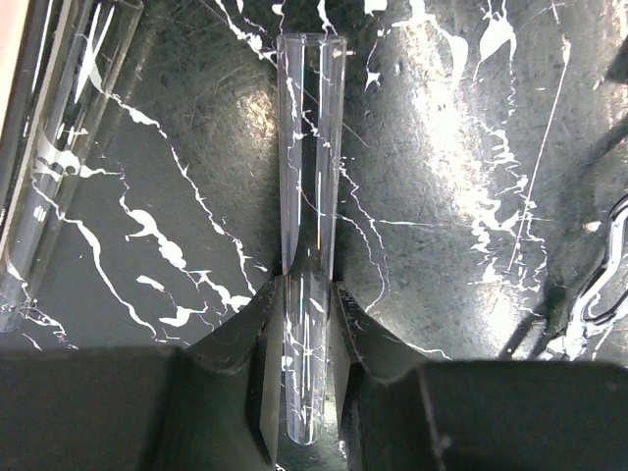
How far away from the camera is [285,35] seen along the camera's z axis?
0.102 metres

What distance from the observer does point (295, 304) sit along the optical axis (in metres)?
0.151

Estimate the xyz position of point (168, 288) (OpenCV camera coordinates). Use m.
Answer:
(-0.061, 0.021, 0.157)

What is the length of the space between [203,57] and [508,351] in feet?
0.536

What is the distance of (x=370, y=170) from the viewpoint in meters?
0.124

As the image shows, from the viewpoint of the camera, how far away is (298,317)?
155 mm

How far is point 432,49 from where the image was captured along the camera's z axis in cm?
10.4

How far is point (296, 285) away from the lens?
14.6cm

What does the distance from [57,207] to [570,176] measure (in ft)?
0.582

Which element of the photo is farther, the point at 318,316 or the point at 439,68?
the point at 318,316

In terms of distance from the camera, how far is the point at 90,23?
10.5 cm

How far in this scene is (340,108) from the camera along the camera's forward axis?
111 mm

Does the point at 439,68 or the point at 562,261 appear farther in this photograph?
the point at 562,261

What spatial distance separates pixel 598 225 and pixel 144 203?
15.8 cm

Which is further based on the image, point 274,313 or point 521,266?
point 521,266

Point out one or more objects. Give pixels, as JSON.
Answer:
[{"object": "clear glass test tube", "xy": [311, 177]}]

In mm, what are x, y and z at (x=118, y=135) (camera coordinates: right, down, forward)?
(-64, -33, 123)

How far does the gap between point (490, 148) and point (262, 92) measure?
7.2cm
